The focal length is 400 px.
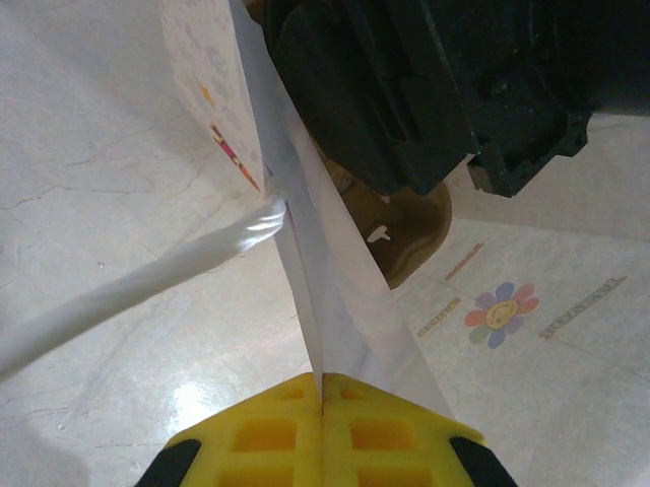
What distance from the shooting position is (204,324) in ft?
1.021

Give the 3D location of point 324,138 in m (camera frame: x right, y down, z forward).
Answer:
(0.002, -0.035, 0.131)

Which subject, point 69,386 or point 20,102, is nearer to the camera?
point 20,102

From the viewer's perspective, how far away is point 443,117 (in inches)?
3.51

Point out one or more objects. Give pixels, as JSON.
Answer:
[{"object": "white paper bag", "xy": [340, 304]}]

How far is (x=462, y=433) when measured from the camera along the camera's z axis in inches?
2.51

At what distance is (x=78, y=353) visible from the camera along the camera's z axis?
0.286 metres

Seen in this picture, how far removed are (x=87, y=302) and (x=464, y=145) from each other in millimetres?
283

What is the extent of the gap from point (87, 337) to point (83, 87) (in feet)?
0.574

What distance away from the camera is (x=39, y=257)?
0.271 m

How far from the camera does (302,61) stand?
0.105 m

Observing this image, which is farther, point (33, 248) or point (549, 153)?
point (33, 248)

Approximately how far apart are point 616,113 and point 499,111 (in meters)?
0.029

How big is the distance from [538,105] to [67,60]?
0.958ft

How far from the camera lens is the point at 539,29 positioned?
0.083 metres

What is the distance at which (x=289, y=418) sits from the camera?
70mm

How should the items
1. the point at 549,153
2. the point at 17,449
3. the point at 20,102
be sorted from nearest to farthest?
the point at 549,153, the point at 20,102, the point at 17,449

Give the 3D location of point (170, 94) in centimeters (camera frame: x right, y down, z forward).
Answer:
(-10.7, -10.8, 28.5)
